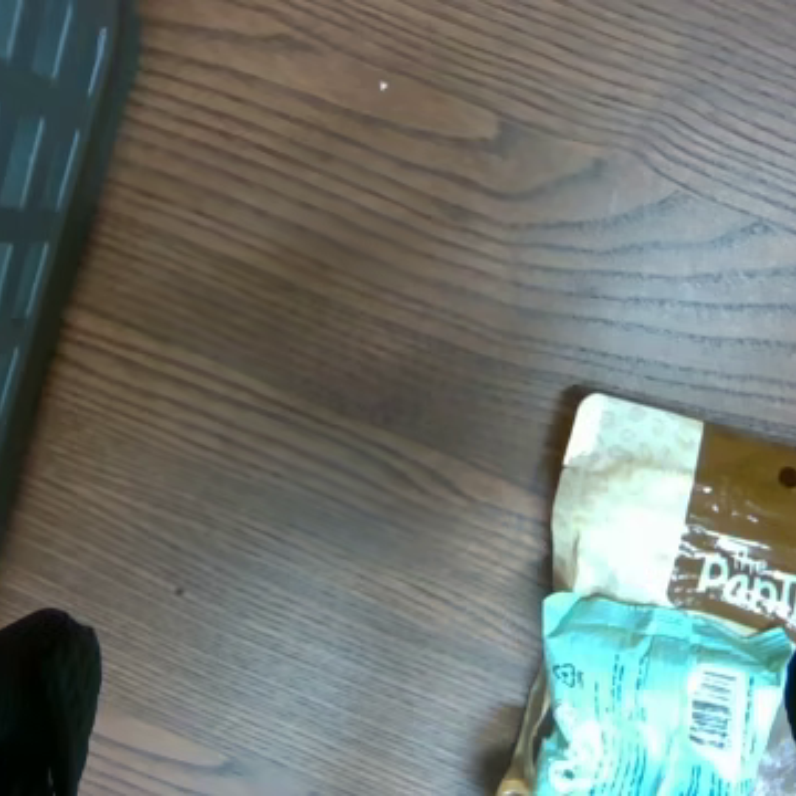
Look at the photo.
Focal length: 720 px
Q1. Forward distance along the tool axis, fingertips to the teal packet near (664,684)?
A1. 0.100 m.

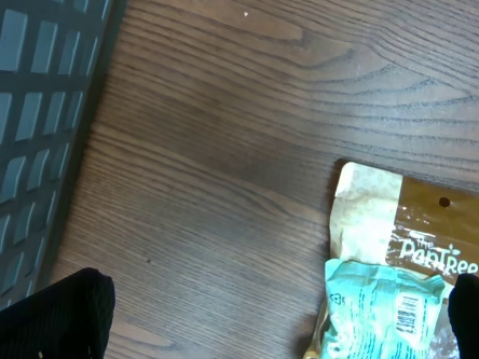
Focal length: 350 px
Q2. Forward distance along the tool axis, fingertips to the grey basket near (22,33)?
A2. 0.091 m.

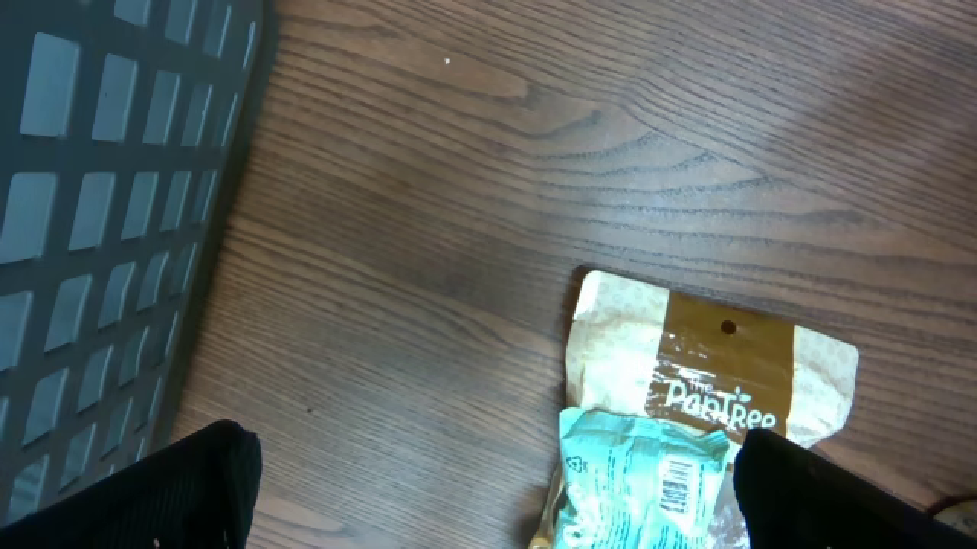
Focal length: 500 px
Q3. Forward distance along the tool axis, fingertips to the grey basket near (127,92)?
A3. 0.089 m.

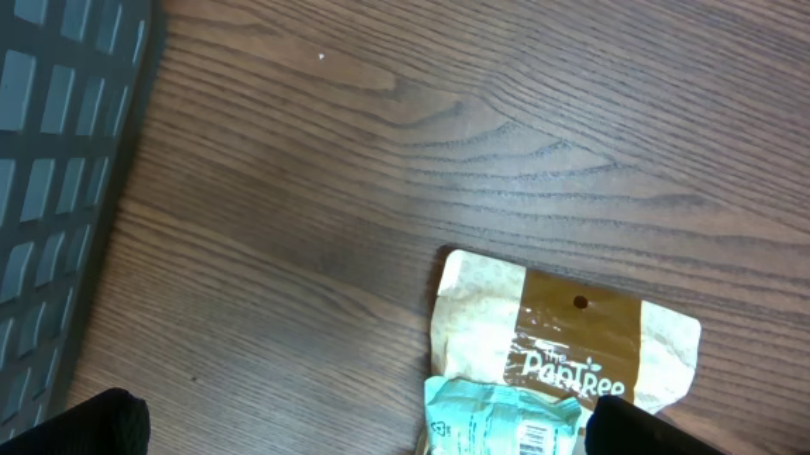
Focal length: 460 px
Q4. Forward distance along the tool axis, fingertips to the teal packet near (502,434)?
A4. 0.101 m.

